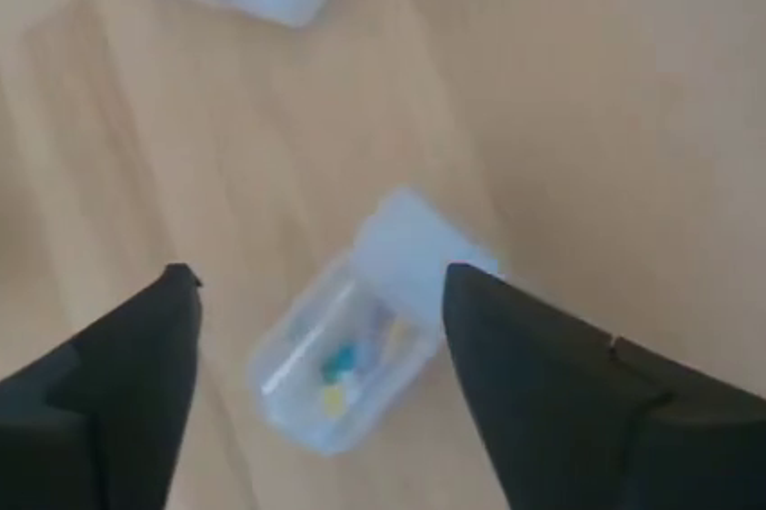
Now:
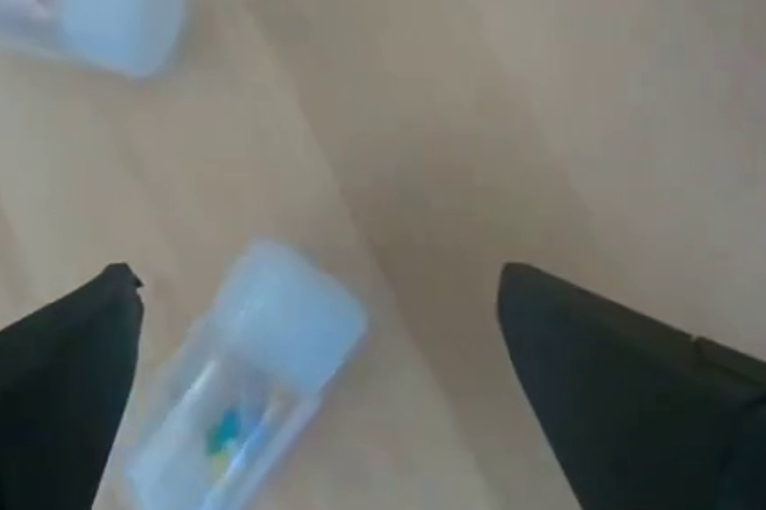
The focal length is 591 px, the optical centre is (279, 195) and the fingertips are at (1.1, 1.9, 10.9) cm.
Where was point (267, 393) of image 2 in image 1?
[387, 332]
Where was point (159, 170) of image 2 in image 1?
[295, 116]
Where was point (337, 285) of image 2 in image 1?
[456, 233]
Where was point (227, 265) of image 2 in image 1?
[354, 209]
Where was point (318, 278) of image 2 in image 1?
[439, 226]
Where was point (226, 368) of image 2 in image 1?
[351, 306]
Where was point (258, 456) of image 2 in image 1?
[374, 390]
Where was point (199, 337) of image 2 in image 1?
[326, 276]
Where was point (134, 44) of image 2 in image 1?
out of view
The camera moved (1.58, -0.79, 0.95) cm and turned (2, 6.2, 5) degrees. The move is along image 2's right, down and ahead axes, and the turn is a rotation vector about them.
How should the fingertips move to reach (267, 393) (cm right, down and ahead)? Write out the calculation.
Same point in image 1: (387, 332)
Lens distortion: small
Without the rotation = (387, 332) rotated by (-2, -6.2, -5) degrees = (335, 345)
Disparity in x = 335 - 267 = 68 px
Pixels from centre = 335 - 279 = 56 px
Depth = (focal length · move right - pixels from centre · move ahead) / disparity = (591 · 1.58 - 56 · 0.95) / 68 = (933.78 - 53.2) / 68 = 880.58 / 68 = 12.9 cm
Right of the camera = (x - centre x) · depth / focal length = (267 - 279) · 12.9 / 591 = -0.3 cm
Down from the camera = (y - centre y) · depth / focal length = (393 - 195) · 12.9 / 591 = 4.3 cm
From the fingertips = (right, down, depth) - fingertips = (-0.3, 4.3, 12.9) - (1.1, 1.9, 10.9) = (-1.4, 2.4, 2.0) cm
Between the fingers? no
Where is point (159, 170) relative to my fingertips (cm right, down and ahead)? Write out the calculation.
Same point in image 1: (295, 116)
Lens distortion: small
Without the rotation = (295, 116) rotated by (-2, -6.2, -5) degrees = (225, 138)
Disparity in x = 225 - 159 = 66 px
Pixels from centre = 225 - 279 = -54 px
Depth = (focal length · move right - pixels from centre · move ahead) / disparity = (591 · 1.58 - (-54) · 0.95) / 66 = (933.78 - (-51.3)) / 66 = 985.08 / 66 = 14.9 cm
Right of the camera = (x - centre x) · depth / focal length = (159 - 279) · 14.9 / 591 = -3.0 cm
Down from the camera = (y - centre y) · depth / focal length = (170 - 195) · 14.9 / 591 = -0.6 cm
From the fingertips = (right, down, depth) - fingertips = (-3.0, -0.6, 14.9) - (1.1, 1.9, 10.9) = (-4.1, -2.5, 4.0) cm
Between the fingers? no
